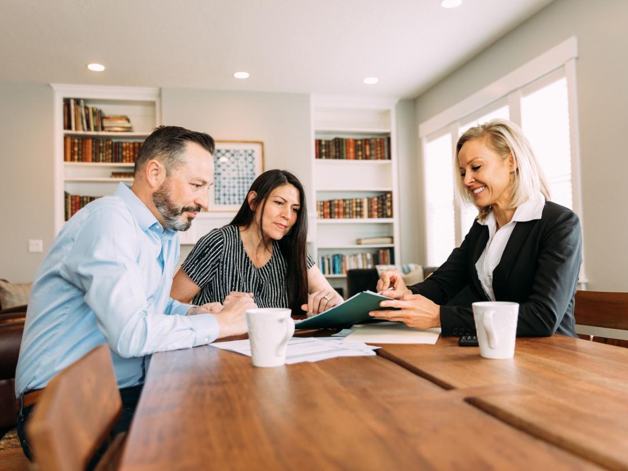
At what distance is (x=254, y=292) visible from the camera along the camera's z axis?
2.00 meters

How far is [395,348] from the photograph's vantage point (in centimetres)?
106

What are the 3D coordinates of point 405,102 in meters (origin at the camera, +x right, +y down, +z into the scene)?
(1.06, -1.55, 5.78)

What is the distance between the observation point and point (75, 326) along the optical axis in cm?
120

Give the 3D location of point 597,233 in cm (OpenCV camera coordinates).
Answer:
(180, -1, 314)

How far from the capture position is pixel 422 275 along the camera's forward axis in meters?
4.88

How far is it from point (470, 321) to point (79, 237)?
0.94 metres

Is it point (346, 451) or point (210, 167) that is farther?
point (210, 167)

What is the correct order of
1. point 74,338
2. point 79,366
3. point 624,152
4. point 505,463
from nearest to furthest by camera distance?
point 505,463 < point 79,366 < point 74,338 < point 624,152

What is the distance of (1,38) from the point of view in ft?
12.9

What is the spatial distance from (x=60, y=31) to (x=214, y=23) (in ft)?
3.87

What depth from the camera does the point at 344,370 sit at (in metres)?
0.86

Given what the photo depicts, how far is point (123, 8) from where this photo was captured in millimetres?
3462

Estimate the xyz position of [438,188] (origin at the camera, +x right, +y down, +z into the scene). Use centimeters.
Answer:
(132, -51, 530)

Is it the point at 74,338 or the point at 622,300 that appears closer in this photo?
the point at 74,338

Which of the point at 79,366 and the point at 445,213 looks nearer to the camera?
the point at 79,366

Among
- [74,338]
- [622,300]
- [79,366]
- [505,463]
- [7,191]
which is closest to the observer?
[505,463]

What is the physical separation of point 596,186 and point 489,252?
1.99 metres

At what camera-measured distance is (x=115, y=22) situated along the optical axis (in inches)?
144

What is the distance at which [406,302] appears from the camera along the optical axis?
125cm

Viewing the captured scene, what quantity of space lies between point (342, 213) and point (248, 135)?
132cm

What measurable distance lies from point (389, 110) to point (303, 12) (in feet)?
7.82

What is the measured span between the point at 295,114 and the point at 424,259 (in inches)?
83.7
